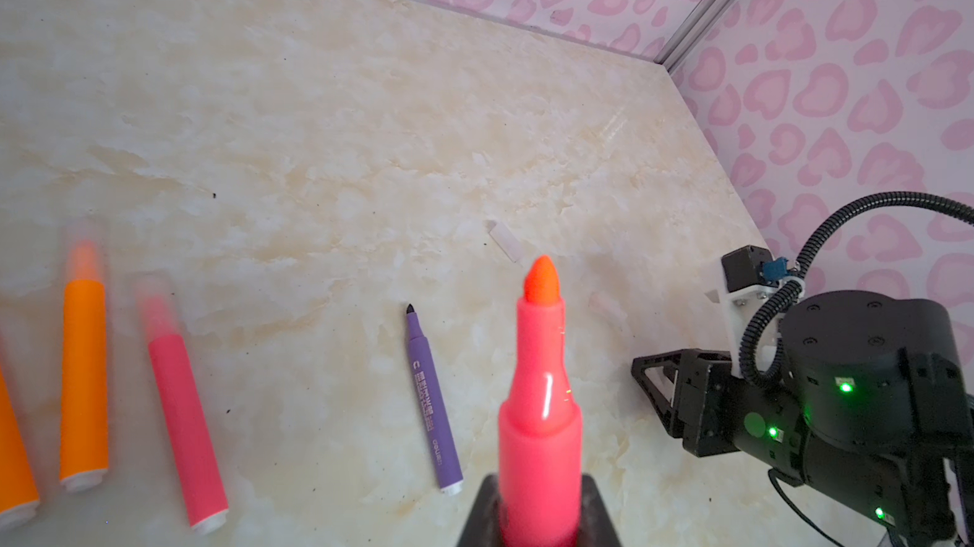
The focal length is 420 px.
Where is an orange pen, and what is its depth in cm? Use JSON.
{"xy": [83, 381], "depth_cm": 20.4}
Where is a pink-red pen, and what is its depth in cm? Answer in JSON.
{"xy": [539, 405], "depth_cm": 6.8}
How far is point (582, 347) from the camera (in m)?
0.380
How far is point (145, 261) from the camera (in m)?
0.248
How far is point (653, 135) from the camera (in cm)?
62.3
